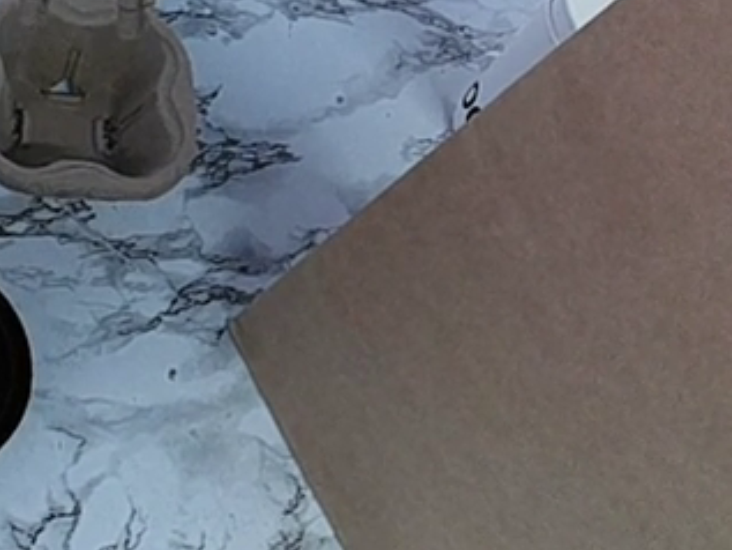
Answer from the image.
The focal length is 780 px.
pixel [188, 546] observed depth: 0.310 m
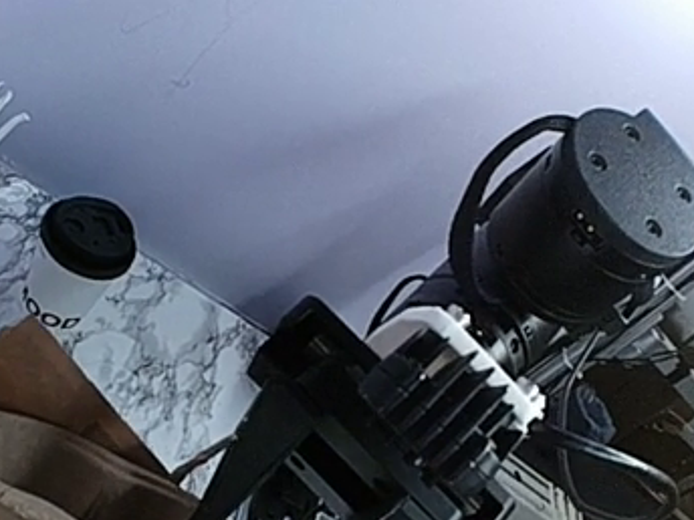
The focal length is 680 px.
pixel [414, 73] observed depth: 0.691 m
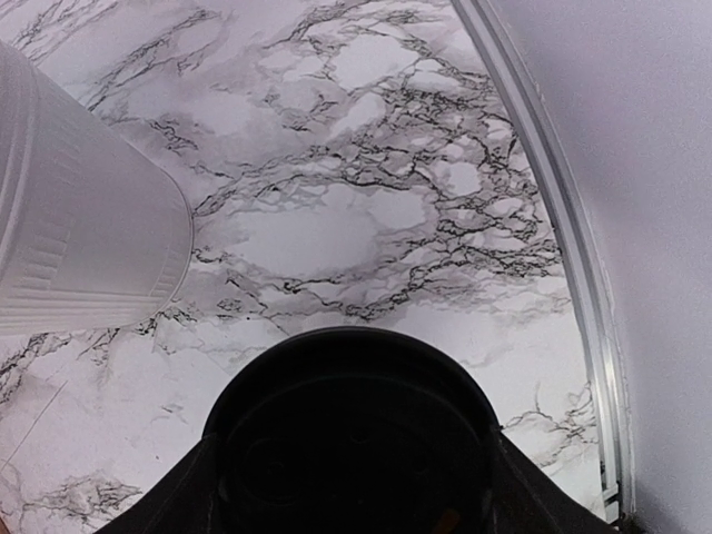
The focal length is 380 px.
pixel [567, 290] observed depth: 0.213 m
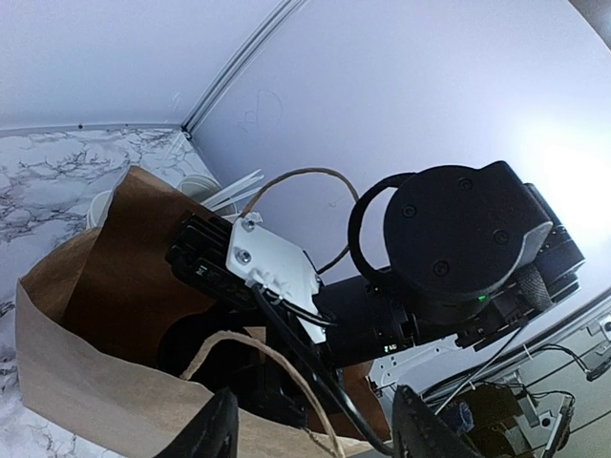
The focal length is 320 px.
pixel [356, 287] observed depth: 0.189 m
